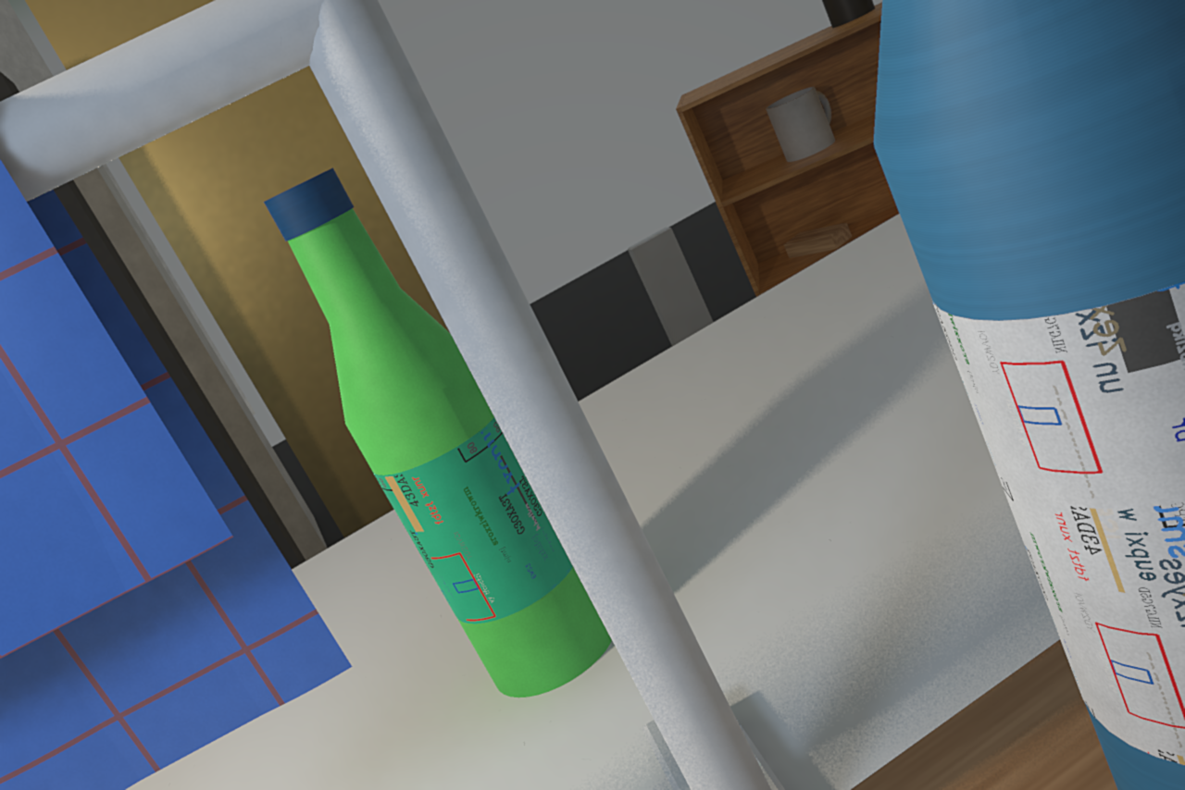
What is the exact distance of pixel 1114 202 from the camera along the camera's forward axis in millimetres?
187

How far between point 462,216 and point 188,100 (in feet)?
0.21

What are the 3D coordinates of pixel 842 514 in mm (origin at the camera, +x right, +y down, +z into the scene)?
(112, 54, 488)

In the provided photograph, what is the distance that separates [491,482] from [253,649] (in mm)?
164

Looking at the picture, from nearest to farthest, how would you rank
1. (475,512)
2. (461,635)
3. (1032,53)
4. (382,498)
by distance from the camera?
1. (1032,53)
2. (475,512)
3. (461,635)
4. (382,498)

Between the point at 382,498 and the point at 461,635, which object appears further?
the point at 382,498

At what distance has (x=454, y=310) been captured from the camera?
0.26 metres

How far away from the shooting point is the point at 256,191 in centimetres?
167.6

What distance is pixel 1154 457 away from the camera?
8.04 inches

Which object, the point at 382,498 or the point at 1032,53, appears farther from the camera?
the point at 382,498

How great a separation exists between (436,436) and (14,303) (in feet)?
0.69

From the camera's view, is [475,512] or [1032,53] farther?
[475,512]

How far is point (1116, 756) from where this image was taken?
258 mm

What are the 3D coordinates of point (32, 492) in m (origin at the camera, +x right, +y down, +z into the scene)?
(-0.122, 0.021, 0.237)

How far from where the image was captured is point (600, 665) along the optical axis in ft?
1.52

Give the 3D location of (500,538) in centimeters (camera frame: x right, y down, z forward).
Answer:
(-3.7, 5.9, 44.3)

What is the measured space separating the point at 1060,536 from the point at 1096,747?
0.11 metres

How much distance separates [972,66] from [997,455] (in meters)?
0.09

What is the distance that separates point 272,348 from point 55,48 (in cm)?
52.3

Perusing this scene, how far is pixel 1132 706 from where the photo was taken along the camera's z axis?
0.784ft

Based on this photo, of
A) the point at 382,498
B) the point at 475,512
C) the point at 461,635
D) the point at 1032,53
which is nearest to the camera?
the point at 1032,53

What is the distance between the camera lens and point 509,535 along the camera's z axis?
44.5 centimetres

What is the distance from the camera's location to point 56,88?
0.23 m
